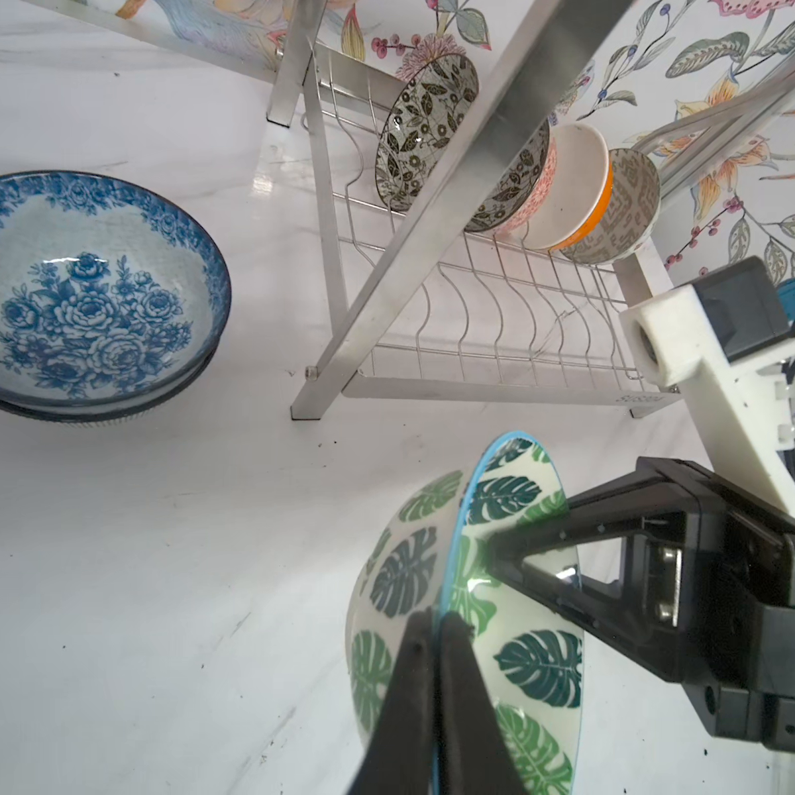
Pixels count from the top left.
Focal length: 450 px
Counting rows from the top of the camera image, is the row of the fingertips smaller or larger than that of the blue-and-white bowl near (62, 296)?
Larger
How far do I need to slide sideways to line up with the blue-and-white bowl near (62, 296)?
Left: 192 millimeters
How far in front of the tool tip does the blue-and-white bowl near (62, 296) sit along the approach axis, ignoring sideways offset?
162 millimeters
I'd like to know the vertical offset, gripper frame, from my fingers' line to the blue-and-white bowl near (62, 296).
Up: 24 millimeters
